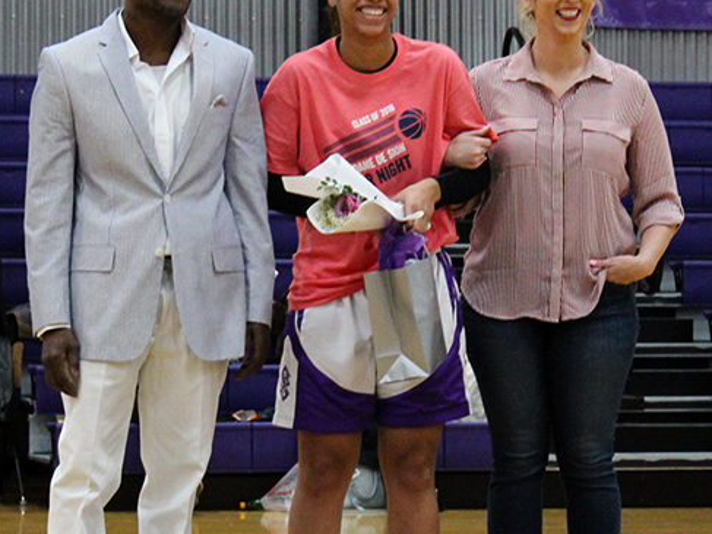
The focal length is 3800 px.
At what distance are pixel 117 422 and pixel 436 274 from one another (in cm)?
65

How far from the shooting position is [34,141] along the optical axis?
6.75 meters

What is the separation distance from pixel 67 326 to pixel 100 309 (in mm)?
64

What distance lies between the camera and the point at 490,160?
711 cm

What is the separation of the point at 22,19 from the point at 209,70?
14023 mm

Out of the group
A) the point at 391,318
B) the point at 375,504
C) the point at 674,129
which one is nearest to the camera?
the point at 391,318

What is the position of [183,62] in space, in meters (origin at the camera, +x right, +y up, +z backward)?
(-0.31, 0.37, -6.89)

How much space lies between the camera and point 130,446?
1488 cm

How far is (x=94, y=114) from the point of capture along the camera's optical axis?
670 cm

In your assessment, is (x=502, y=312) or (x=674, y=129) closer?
(x=502, y=312)

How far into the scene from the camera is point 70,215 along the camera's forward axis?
672 centimetres

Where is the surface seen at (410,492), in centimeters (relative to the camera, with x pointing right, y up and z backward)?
(10, -41, -697)

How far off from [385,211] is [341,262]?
13.4 inches

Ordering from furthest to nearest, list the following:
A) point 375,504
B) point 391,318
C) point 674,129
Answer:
point 674,129, point 375,504, point 391,318

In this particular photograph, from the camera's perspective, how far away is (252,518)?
1435cm

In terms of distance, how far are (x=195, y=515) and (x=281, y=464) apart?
0.71m

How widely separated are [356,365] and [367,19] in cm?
62

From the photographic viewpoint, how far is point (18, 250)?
721 inches

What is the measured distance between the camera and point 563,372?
6.95 metres

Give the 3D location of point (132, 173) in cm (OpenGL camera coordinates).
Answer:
(-40, 17, -671)

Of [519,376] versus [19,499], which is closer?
[519,376]

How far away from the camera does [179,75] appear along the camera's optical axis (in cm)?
689

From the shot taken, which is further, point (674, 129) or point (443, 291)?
point (674, 129)
